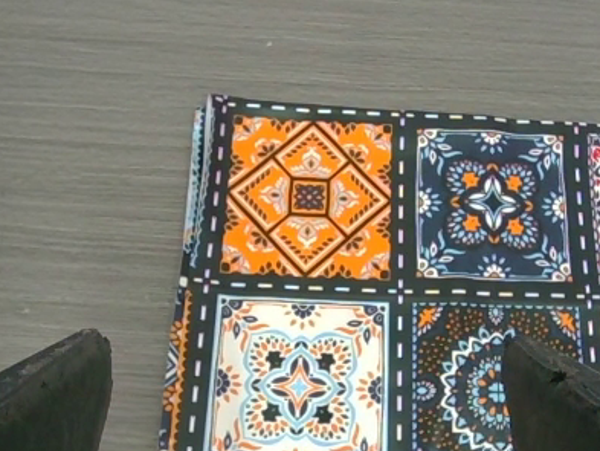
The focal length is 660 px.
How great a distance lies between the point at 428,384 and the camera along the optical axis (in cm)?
37.7

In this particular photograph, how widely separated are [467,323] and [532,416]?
0.275 meters

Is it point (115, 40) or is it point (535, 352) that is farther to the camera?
point (115, 40)

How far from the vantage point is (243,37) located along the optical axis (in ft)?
1.527

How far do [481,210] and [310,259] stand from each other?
0.371ft

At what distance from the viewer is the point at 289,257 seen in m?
0.405

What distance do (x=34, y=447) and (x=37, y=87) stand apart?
1.263 feet

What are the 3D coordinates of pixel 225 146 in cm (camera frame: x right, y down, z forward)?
(-4.7, -5.0, 42.6)

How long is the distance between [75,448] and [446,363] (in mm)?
288

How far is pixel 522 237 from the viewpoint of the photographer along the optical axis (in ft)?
1.358

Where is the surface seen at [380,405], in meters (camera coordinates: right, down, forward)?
(0.047, 0.104, 0.373)

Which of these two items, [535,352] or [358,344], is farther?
[358,344]

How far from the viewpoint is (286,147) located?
1.419 feet

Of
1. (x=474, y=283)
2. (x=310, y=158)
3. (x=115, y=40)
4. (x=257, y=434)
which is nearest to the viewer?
(x=257, y=434)

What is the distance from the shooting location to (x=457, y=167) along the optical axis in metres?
0.429

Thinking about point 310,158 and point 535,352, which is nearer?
point 535,352

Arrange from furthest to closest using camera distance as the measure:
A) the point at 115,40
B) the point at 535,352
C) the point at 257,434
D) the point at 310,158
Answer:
the point at 115,40, the point at 310,158, the point at 257,434, the point at 535,352

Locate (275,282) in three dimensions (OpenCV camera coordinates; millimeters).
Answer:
(-14, 35, 399)

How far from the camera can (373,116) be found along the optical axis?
43.8 cm

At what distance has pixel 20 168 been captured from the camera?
1.393 ft

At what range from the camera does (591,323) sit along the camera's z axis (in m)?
0.393

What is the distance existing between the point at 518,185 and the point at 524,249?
1.73 inches

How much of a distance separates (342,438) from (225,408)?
6.9cm
